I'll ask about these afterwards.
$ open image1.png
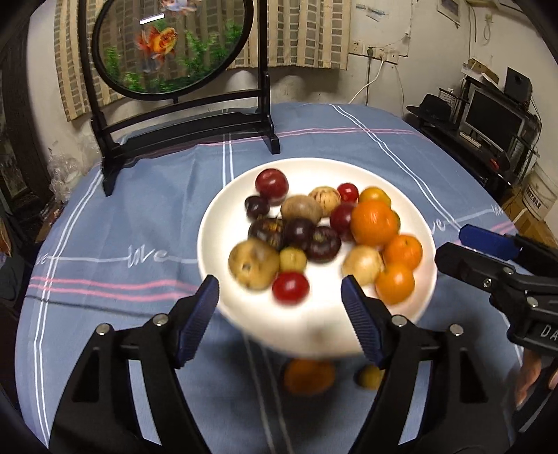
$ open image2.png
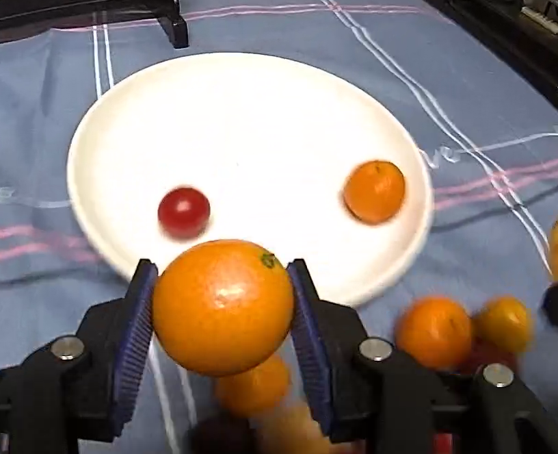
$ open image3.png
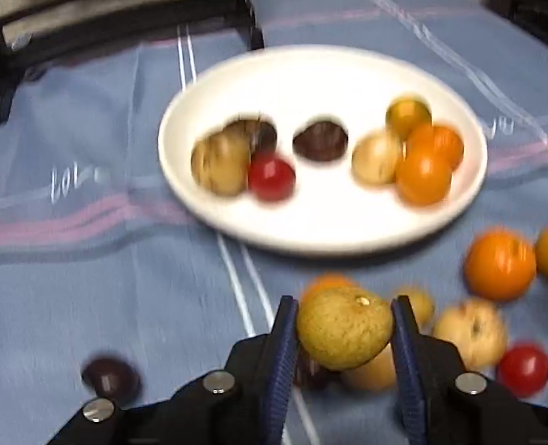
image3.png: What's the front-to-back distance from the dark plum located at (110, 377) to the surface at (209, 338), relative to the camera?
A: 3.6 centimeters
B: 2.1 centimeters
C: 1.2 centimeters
A
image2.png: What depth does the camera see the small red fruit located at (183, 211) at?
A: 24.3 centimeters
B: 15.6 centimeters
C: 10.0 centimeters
A
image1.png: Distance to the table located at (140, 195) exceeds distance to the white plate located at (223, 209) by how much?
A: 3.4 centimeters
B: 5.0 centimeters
B
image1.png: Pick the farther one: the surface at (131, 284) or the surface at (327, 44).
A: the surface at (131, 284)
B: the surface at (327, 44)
B
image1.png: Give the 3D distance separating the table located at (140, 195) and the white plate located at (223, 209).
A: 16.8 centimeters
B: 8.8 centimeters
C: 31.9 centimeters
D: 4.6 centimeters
A
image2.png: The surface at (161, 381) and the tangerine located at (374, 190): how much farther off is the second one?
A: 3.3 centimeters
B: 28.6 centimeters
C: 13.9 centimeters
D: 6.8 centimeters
D
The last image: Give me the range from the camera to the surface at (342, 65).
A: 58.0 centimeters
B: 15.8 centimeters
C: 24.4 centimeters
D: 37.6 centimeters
D
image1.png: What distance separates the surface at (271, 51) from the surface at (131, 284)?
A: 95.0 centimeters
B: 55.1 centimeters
A
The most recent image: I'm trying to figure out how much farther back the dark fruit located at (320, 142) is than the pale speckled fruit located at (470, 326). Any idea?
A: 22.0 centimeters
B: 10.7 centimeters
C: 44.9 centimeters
B
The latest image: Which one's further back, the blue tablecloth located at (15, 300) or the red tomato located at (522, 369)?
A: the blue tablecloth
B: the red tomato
A
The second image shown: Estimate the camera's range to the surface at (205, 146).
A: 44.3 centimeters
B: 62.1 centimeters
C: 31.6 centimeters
C
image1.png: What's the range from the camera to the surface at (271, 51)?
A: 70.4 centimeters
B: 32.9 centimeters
A
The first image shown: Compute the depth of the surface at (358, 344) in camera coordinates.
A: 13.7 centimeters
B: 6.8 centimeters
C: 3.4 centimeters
A
